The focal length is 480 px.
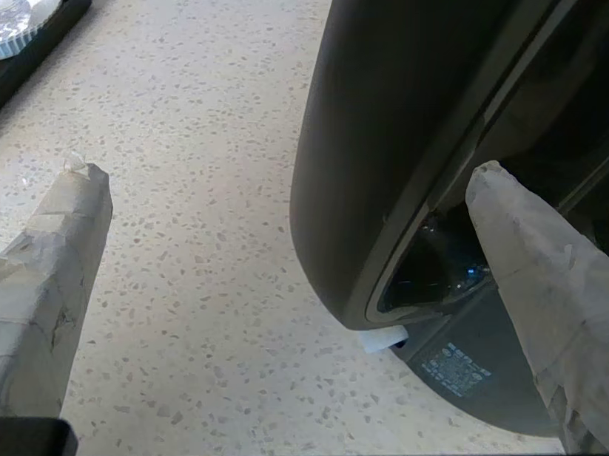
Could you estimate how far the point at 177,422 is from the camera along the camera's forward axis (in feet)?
0.601

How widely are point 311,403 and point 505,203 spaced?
123 mm

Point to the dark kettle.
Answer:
(406, 131)

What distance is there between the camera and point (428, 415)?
7.70 inches

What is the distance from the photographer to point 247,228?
0.766 feet

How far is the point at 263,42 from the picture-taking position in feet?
1.028

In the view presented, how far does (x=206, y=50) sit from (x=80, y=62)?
3.27 inches

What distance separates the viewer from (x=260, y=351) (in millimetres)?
202

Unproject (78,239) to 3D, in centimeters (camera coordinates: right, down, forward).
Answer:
(-4.3, 0.2, 8.6)

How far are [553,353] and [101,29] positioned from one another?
331mm

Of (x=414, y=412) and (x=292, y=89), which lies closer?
(x=414, y=412)

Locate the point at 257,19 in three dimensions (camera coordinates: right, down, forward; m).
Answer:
(-0.033, -0.147, 0.327)

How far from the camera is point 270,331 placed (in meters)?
0.207

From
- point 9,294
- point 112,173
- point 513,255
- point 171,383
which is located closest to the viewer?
point 9,294

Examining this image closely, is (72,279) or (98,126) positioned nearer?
(72,279)

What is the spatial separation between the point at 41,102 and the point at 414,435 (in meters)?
0.270

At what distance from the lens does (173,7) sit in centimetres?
33.0

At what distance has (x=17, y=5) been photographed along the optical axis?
0.280 m
